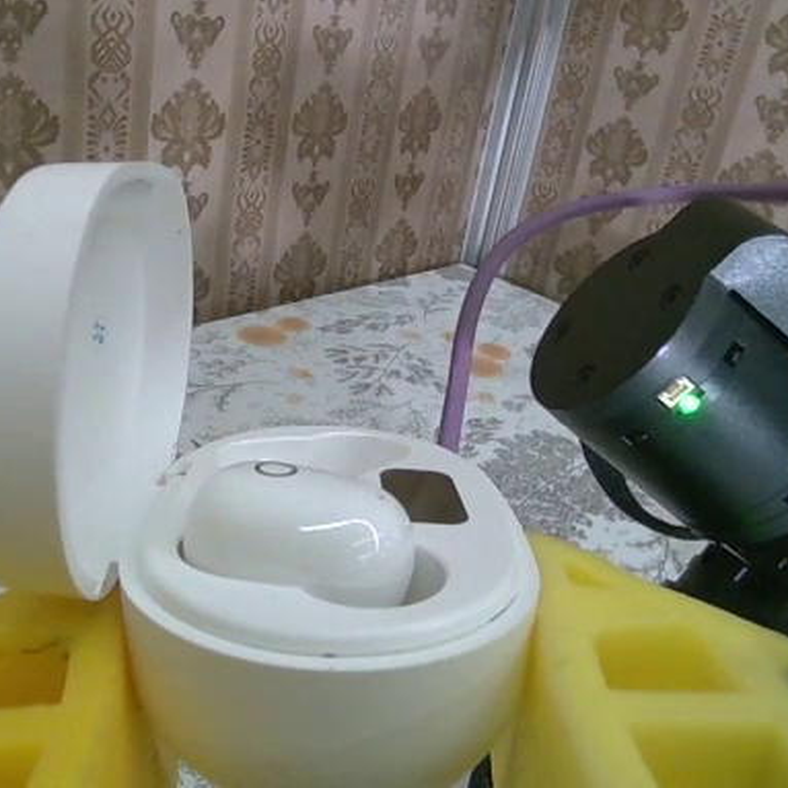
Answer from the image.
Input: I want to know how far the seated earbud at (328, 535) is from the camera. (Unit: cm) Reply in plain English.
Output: The camera is 6.8 cm from the seated earbud at (328, 535).
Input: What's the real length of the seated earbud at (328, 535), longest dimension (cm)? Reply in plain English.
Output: 2.1 cm end to end.
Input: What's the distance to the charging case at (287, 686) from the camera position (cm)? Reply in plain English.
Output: Roughly 5.9 cm.
